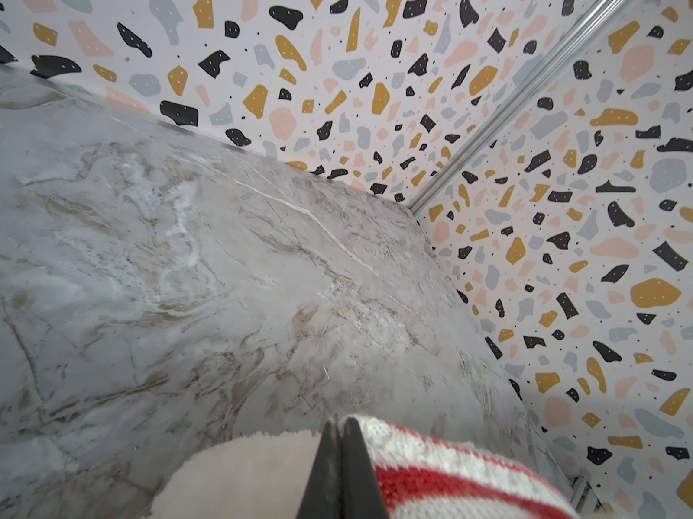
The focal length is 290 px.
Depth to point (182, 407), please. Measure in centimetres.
I'd say 25.5 cm.
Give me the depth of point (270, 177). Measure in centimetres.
Around 54.2 cm.
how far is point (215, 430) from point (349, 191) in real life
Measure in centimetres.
approx 55.6 cm
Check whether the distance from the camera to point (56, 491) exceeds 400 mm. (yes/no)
no
